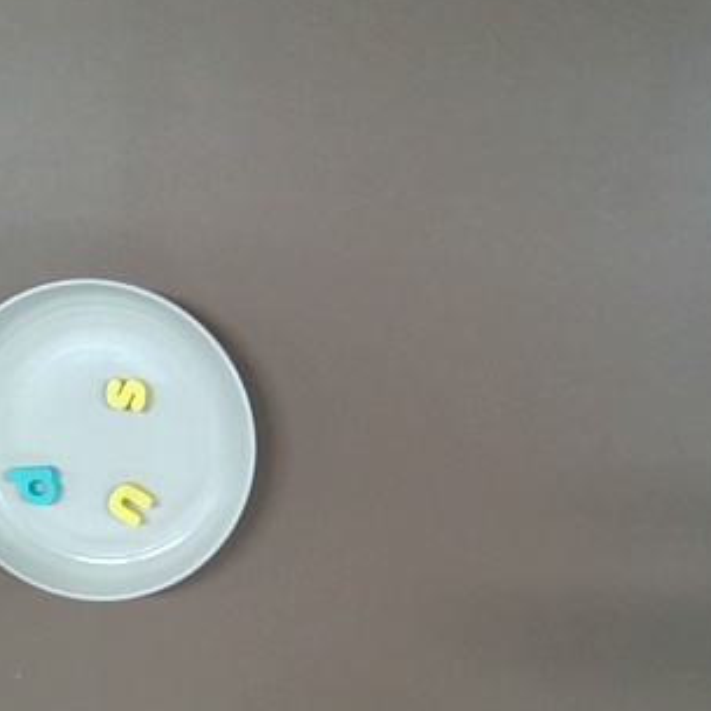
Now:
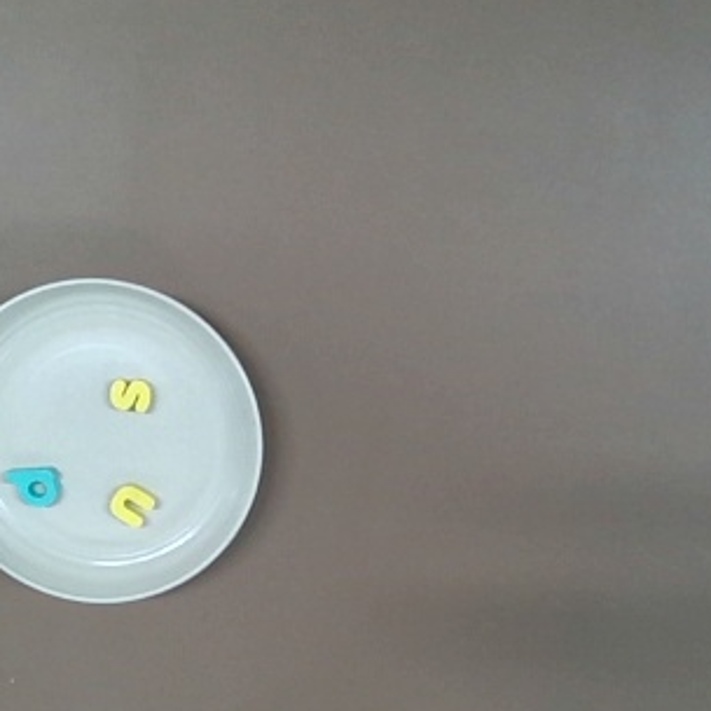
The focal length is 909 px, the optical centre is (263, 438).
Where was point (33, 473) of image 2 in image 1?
[33, 472]
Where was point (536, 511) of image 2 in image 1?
[540, 510]
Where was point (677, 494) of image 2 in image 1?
[688, 494]
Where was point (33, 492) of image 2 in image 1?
[34, 490]
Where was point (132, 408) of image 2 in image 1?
[127, 407]
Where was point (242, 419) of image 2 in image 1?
[235, 418]
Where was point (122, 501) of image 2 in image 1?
[120, 500]
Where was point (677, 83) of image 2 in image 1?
[681, 65]
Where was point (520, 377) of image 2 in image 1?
[521, 373]
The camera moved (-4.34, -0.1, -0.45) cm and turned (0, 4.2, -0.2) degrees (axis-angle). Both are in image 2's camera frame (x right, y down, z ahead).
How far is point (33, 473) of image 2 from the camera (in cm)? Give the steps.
Match in image 1: (33, 472)
Lens distortion: small
Corrected for the turn = (33, 472) rotated by (0, -4.2, 0.2) degrees = (-39, 472)
Parallax in x = -39 - 33 = -72 px
Pixels from centre = -39 - 263 = -302 px
Depth = (focal length * move right - pixels from centre * move ahead) / parallax = (909 * (-4.34) - (-302) * (-0.45)) / (-72) = (-3945.06 - 135.9) / (-72) = -4080.96 / (-72) = 56.7 cm
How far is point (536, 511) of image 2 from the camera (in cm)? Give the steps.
Match in image 1: (540, 510)
Lens distortion: small
Corrected for the turn = (540, 510) rotated by (0, -4.2, 0.2) degrees = (468, 509)
Parallax in x = 468 - 536 = -68 px
Pixels from centre = 468 - 263 = 205 px
Depth = (focal length * move right - pixels from centre * move ahead) / parallax = (909 * (-4.34) - 205 * (-0.45)) / (-68) = (-3945.06 - (-92.25)) / (-68) = -3852.81 / (-68) = 56.7 cm
